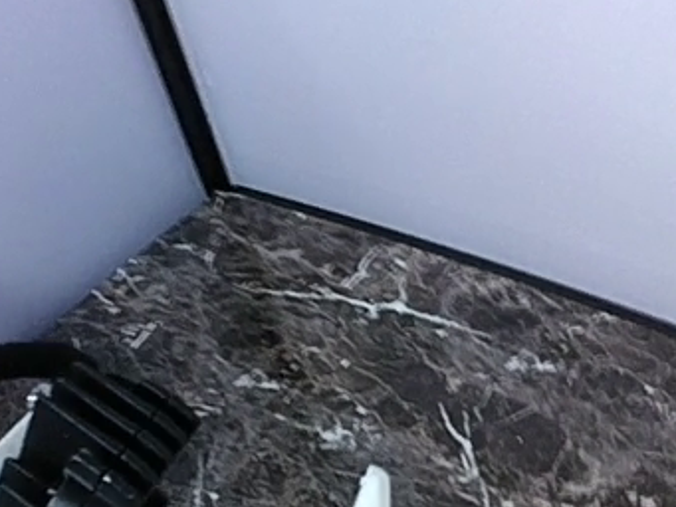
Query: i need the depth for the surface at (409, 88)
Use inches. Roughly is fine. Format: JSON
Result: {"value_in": 26}
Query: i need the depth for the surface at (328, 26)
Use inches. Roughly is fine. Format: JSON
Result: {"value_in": 27}
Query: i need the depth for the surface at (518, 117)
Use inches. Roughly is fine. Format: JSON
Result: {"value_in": 23}
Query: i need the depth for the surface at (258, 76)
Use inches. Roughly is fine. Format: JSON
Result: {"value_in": 31}
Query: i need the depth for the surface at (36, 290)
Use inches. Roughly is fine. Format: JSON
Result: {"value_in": 31}
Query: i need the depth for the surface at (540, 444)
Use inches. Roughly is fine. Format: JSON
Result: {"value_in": 20}
